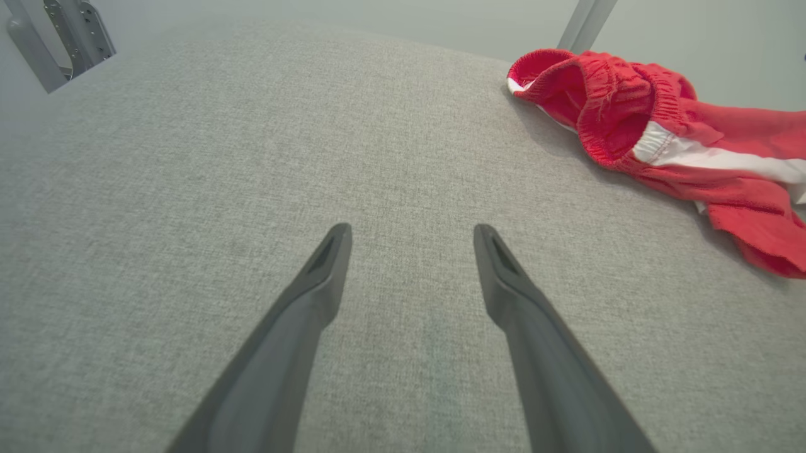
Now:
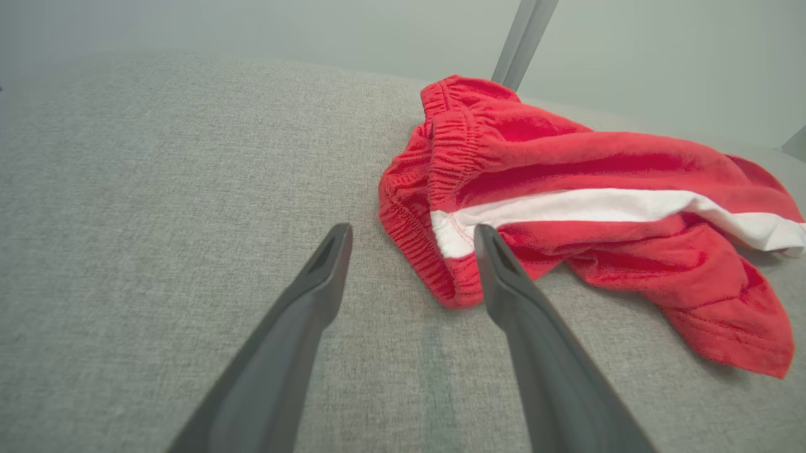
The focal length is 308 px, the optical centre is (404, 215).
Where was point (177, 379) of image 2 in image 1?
[310, 213]
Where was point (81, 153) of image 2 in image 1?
[225, 77]
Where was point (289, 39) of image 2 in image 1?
[361, 21]
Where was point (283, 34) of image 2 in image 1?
[357, 16]
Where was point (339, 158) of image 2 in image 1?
[418, 99]
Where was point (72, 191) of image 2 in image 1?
[223, 99]
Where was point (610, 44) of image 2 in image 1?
[671, 42]
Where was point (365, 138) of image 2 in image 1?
[438, 89]
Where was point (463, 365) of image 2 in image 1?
[512, 239]
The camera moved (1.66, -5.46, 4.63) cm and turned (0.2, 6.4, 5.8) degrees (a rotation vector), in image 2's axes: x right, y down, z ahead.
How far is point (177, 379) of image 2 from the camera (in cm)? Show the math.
In image 1: (310, 213)
Lens distortion: too large to triangulate
Depth ≈ 10.7 cm
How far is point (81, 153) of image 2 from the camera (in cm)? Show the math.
In image 1: (225, 77)
Lens distortion: too large to triangulate
Depth ≈ 17.1 cm
